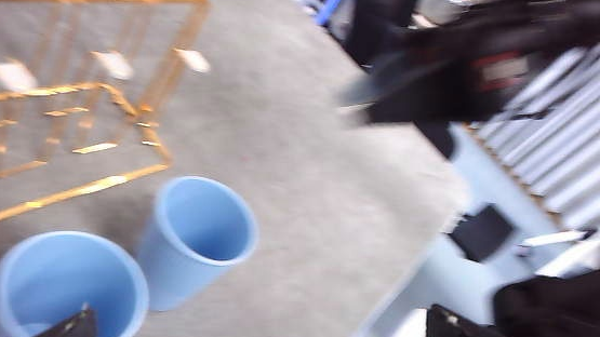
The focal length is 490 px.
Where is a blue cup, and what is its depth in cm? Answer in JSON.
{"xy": [200, 233], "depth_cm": 43.6}
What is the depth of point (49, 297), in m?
0.35
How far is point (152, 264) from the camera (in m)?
0.38
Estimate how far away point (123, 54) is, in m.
0.62
